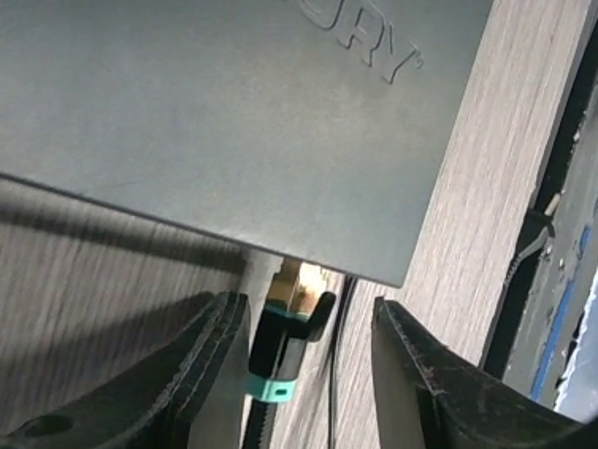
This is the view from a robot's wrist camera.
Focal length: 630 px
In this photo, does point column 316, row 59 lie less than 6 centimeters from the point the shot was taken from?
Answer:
No
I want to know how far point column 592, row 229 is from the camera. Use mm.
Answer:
381 millimeters
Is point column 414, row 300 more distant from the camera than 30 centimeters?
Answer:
No
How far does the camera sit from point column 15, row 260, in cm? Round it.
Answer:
11 centimeters
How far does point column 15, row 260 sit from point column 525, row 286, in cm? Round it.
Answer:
28 centimeters
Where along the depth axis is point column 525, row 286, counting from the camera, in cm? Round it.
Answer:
33 centimeters
